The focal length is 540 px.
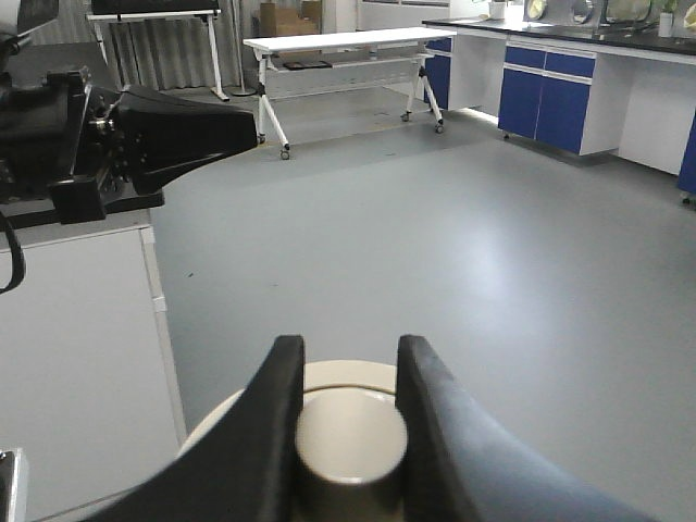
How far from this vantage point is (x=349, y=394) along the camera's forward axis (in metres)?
0.111

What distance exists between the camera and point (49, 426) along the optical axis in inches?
43.39

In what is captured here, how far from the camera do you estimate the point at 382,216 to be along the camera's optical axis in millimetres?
2758

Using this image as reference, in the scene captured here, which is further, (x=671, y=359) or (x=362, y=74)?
(x=362, y=74)

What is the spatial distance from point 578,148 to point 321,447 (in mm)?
3573

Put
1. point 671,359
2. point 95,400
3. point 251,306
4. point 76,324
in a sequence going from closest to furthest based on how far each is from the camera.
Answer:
point 76,324 → point 95,400 → point 671,359 → point 251,306

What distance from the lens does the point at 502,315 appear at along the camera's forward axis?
193.9 cm

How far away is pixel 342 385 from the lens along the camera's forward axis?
151 millimetres

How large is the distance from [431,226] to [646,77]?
1.687m

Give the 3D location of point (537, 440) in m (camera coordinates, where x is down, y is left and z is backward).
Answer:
(0.530, -0.492, -1.429)

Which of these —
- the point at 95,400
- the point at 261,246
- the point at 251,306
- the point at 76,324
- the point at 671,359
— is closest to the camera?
the point at 76,324

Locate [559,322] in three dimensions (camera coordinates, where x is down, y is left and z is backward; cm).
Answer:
(28.8, -73.2, -190.0)

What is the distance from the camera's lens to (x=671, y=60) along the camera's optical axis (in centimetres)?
266.8

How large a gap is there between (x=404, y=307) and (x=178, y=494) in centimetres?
195.5

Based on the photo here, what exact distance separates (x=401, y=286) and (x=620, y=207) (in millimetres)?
1425

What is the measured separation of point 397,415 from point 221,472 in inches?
1.57

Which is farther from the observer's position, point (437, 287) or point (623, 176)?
point (623, 176)

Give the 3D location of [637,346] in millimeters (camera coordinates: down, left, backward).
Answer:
(347, -937, -1775)

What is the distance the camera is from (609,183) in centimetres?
315.0

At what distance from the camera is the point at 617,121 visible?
3.340 meters

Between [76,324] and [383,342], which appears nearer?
[76,324]

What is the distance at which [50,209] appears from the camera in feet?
3.064

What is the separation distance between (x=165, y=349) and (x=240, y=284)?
104.1 cm
